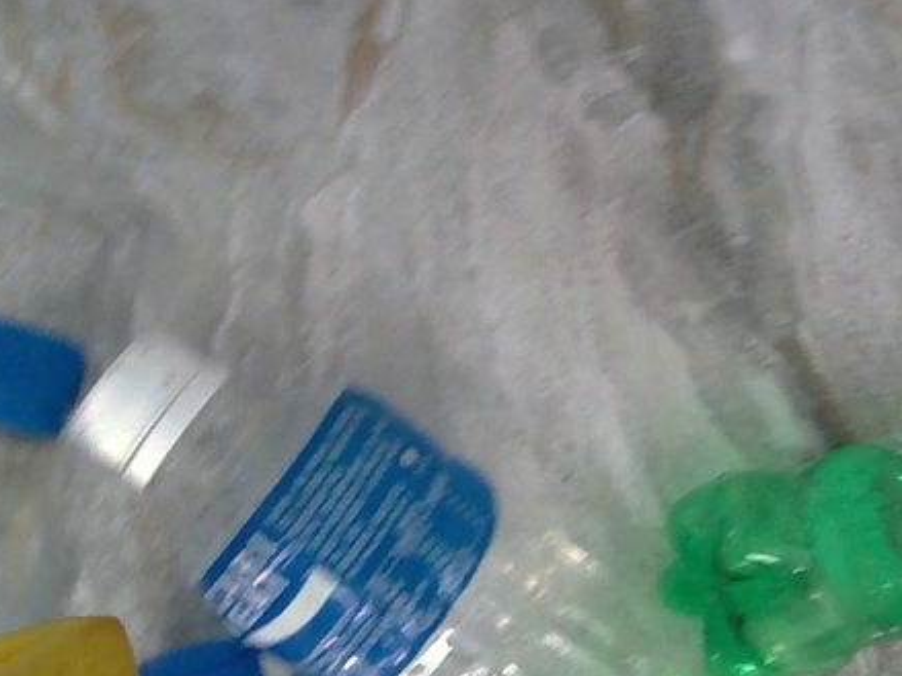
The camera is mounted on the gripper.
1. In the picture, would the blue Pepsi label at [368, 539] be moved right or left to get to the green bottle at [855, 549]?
right
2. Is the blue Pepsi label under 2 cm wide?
nope
